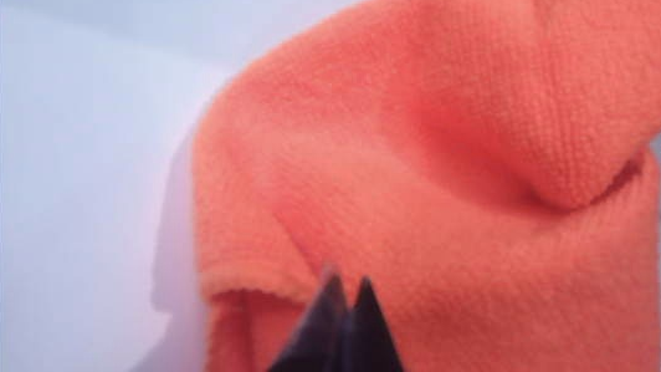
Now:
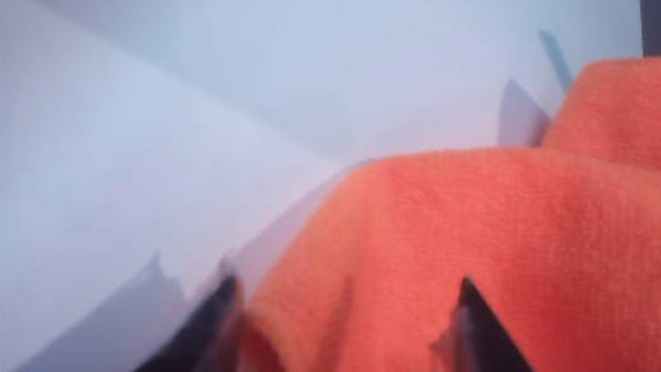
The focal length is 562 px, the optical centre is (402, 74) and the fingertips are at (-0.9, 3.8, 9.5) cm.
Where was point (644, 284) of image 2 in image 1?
[491, 79]
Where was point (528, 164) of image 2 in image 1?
[373, 15]
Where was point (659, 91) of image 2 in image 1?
out of view
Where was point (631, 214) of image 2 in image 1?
[471, 20]
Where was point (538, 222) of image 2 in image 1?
[405, 58]
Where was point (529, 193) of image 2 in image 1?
[388, 39]
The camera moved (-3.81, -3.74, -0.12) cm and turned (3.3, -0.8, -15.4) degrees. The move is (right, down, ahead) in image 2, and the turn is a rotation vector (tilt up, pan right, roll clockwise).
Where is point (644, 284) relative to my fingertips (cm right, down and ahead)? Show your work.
Match in image 1: (491, 79)
Lens distortion: small
Corrected for the turn = (491, 79) rotated by (-3.3, 0.8, 15.4) degrees = (490, 136)
Shift in x = 490 - 644 = -154 px
Pixels from centre = 490 - 402 = 88 px
Depth = (focal length * move right - pixels from centre * move ahead) / shift = (562 * (-3.81) - 88 * (-0.12)) / (-154) = (-2141.22 - (-10.56)) / (-154) = -2130.66 / (-154) = 13.8 cm
Right of the camera = (x - centre x) * depth / focal length = (644 - 402) * 13.8 / 562 = 5.9 cm
Down from the camera = (y - centre y) * depth / focal length = (284 - 74) * 13.8 / 562 = 5.2 cm
Offset = (right, down, depth) - fingertips = (5.9, 5.2, 13.8) - (-0.9, 3.8, 9.5) = (6.8, 1.4, 4.3) cm
If I closed now, would that point be between the fingertips? no
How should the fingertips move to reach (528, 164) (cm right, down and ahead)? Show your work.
Match in image 1: (373, 15)
Lens distortion: small
Corrected for the turn = (373, 15) rotated by (-3.3, 0.8, 15.4) degrees = (393, 43)
Shift in x = 393 - 528 = -135 px
Pixels from centre = 393 - 402 = -9 px
Depth = (focal length * move right - pixels from centre * move ahead) / shift = (562 * (-3.81) - (-9) * (-0.12)) / (-135) = (-2141.22 - 1.08) / (-135) = -2142.3 / (-135) = 15.9 cm
Right of the camera = (x - centre x) * depth / focal length = (528 - 402) * 15.9 / 562 = 3.6 cm
Down from the camera = (y - centre y) * depth / focal length = (164 - 74) * 15.9 / 562 = 2.5 cm
Offset = (right, down, depth) - fingertips = (3.6, 2.5, 15.9) - (-0.9, 3.8, 9.5) = (4.5, -1.3, 6.4) cm
If I closed now, would that point be between the fingertips? no
